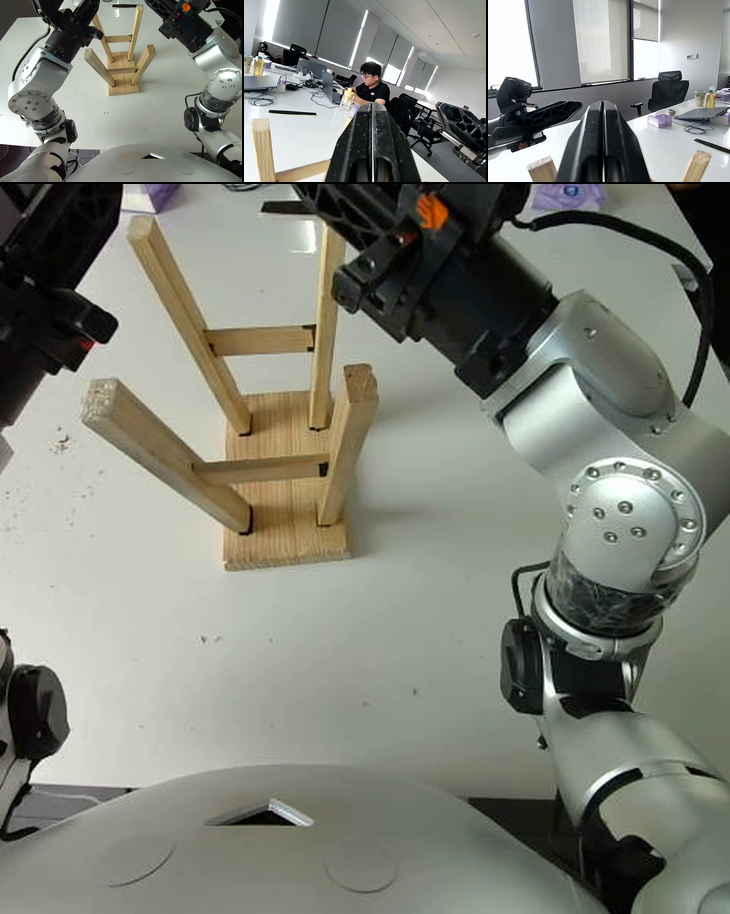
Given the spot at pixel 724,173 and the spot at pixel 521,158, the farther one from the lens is the spot at pixel 521,158.
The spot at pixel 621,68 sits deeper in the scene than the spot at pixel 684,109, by 0.99 metres.
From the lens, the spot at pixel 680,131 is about 0.67 metres away.
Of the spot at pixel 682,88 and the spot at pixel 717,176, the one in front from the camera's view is the spot at pixel 717,176.
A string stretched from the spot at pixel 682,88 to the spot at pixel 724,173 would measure 1.44 metres.
